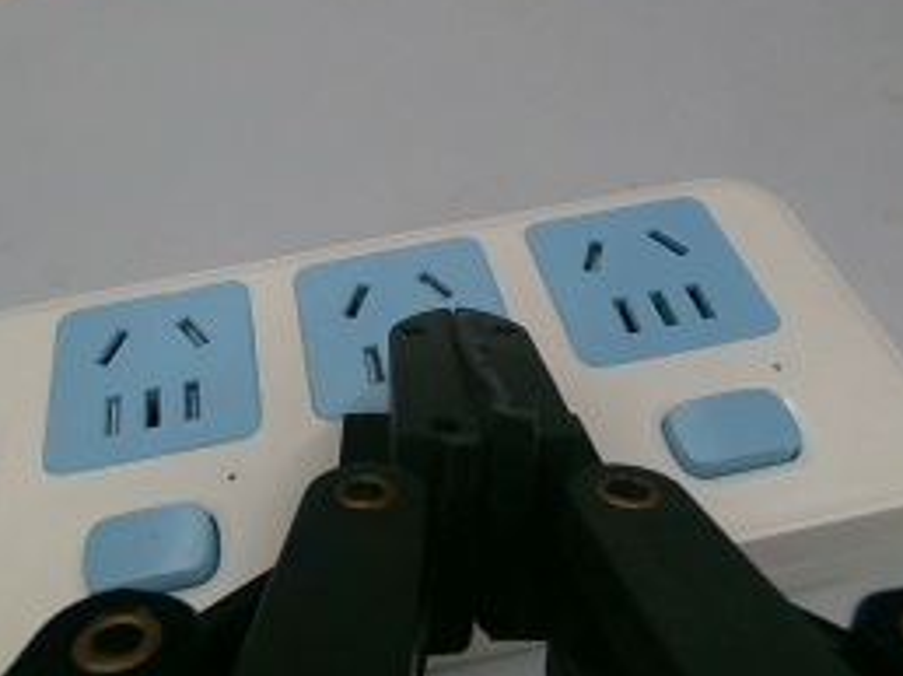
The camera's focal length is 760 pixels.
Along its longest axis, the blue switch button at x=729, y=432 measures 0.7 in.
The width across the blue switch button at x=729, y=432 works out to 0.5 in.
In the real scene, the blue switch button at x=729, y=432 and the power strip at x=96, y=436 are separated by 3.8 in, point to point.
